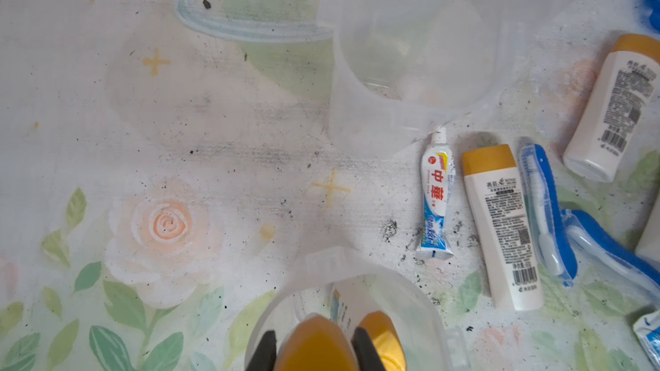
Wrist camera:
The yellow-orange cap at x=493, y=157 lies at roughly 9.2in from the camera.
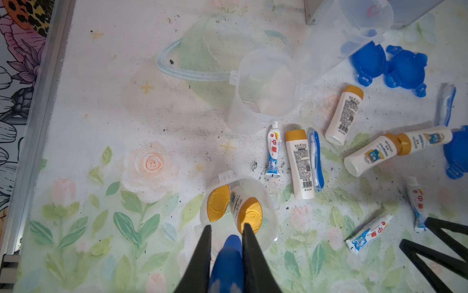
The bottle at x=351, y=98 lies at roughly 12.9in from the camera.
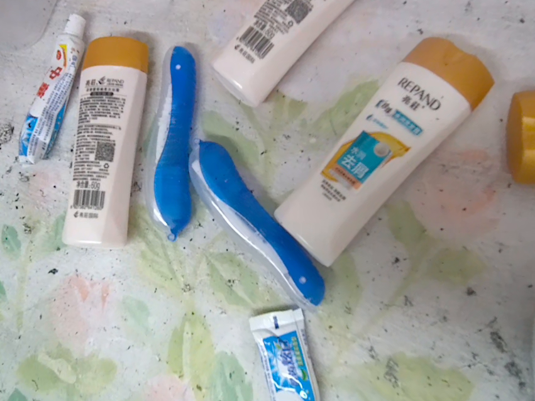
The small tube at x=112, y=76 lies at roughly 9.9in from the camera.
